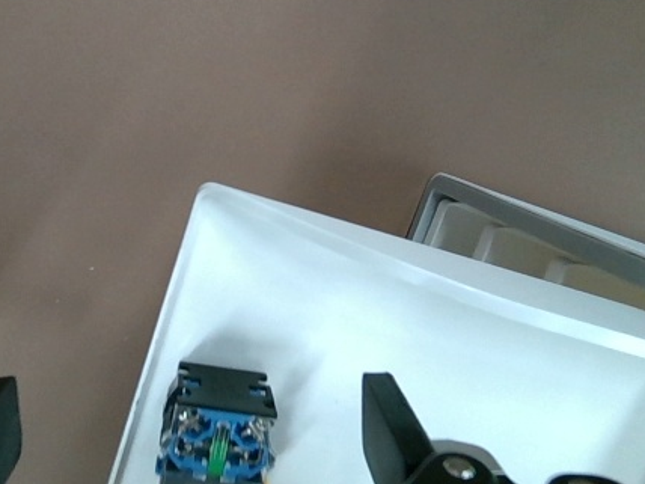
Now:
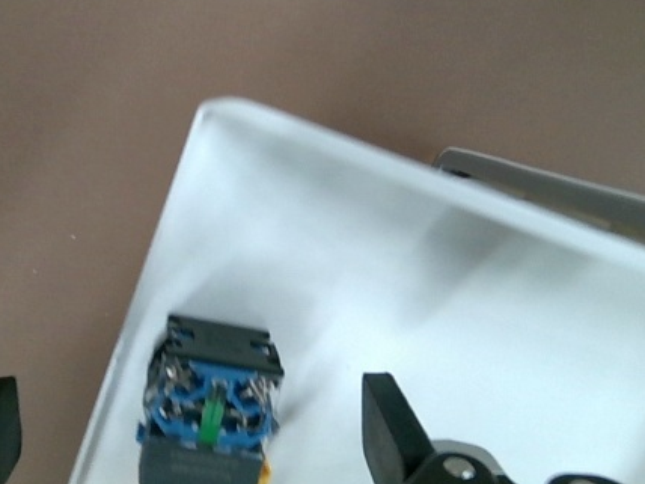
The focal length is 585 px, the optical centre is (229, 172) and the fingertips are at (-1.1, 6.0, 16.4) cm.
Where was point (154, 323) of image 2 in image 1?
[167, 370]
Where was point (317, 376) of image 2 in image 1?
[310, 406]
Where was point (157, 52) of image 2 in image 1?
[162, 93]
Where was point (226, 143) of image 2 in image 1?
[224, 220]
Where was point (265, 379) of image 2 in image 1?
[262, 420]
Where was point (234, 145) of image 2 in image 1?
[231, 221]
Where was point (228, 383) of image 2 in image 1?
[230, 425]
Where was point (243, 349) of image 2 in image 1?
[243, 393]
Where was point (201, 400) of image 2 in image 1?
[208, 439]
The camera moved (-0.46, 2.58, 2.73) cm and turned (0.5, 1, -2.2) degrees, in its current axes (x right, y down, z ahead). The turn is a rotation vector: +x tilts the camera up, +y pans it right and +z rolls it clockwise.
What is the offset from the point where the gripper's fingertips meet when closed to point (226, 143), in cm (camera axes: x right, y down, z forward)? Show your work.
In image 1: (224, 220)
Lens distortion: small
Corrected for the turn = (224, 220) rotated by (-0.5, -1, 2.2) degrees = (212, 225)
Disparity in y = 225 − 143 = 82 px
Pixels from centre = 225 − 172 = 53 px
Depth = (focal length × move down − pixels from centre × move ahead) / disparity = (585 × 2.58 − 53 × 2.73) / 82 = (1509.3 − 144.69) / 82 = 1364.61 / 82 = 16.6 cm
Right of the camera = (x − centre x) × depth / focal length = (226 − 229) × 16.6 / 585 = -0.1 cm
Down from the camera = (y − centre y) × depth / focal length = (143 − 172) × 16.6 / 585 = -0.8 cm
From the fingertips = (right, down, depth) − fingertips = (-0.1, -0.8, 16.6) − (-1.1, 6.0, 16.4) = (1.0, -6.8, 0.2) cm
Is that point where the fingertips would close? no
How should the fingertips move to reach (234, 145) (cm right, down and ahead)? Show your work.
In image 1: (231, 221)
Lens distortion: small
Corrected for the turn = (231, 221) rotated by (-0.5, -1, 2.2) degrees = (219, 226)
Disparity in y = 226 − 145 = 81 px
Pixels from centre = 226 − 172 = 54 px
Depth = (focal length × move down − pixels from centre × move ahead) / disparity = (585 × 2.58 − 54 × 2.73) / 81 = (1509.3 − 147.42) / 81 = 1361.88 / 81 = 16.8 cm
Right of the camera = (x − centre x) × depth / focal length = (234 − 229) × 16.8 / 585 = 0.1 cm
Down from the camera = (y − centre y) × depth / focal length = (145 − 172) × 16.8 / 585 = -0.8 cm
From the fingertips = (right, down, depth) − fingertips = (0.1, -0.8, 16.8) − (-1.1, 6.0, 16.4) = (1.2, -6.8, 0.4) cm
Is that point where the fingertips would close? no
